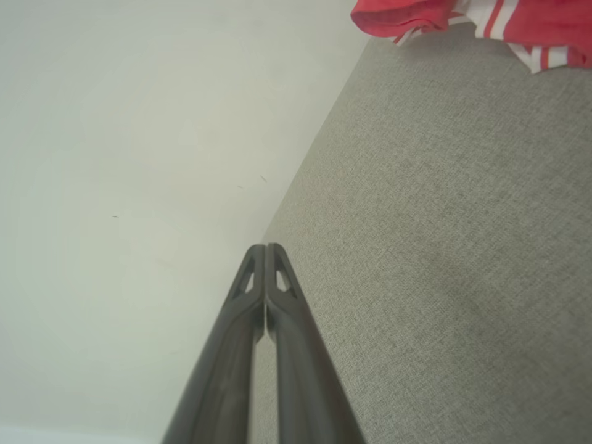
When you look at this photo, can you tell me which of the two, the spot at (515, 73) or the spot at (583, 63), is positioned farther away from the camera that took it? That would be the spot at (515, 73).
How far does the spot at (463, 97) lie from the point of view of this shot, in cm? 22.4 cm.
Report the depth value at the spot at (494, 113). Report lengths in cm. Close to 19.5 cm.
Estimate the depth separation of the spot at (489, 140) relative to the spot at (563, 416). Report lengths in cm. It's 7.7 cm farther away.
